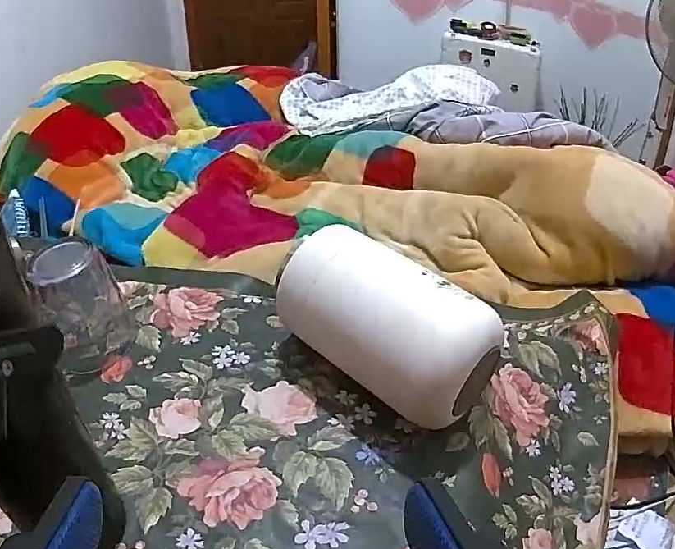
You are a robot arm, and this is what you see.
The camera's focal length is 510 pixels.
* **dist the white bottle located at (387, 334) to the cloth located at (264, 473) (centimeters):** 11
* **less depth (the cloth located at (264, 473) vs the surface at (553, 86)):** cloth located at (264, 473)
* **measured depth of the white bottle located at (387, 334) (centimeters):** 28
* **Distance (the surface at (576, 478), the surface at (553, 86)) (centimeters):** 193
